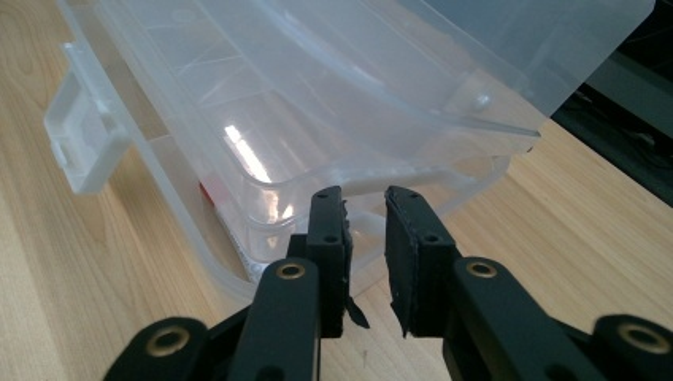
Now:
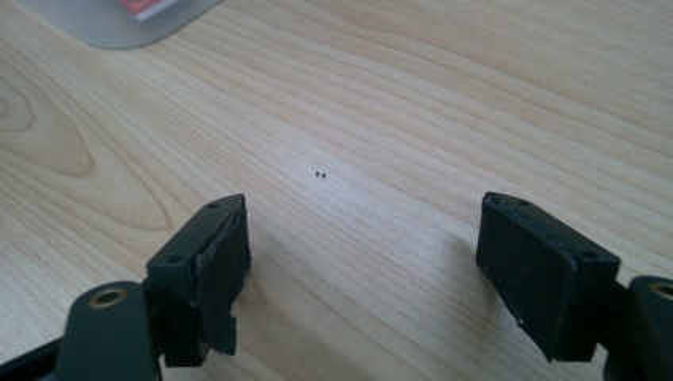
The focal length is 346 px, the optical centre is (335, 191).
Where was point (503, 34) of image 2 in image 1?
out of view
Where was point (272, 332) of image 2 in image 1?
out of view
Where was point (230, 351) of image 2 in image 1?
on the gripper
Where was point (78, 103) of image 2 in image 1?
out of view
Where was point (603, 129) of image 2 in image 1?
out of view
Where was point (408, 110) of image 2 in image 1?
out of view
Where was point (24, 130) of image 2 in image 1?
out of view
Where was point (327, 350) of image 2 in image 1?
out of view
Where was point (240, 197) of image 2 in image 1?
on the gripper
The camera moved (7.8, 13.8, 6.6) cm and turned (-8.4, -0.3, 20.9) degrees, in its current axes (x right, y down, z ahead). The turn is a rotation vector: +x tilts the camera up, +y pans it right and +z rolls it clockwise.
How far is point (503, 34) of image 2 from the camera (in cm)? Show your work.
In image 1: out of view, so can't triangulate
Estimated depth ≈ 16.1 cm
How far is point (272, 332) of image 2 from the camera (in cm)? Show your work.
In image 1: out of view, so can't triangulate
Estimated depth ≈ 9.5 cm
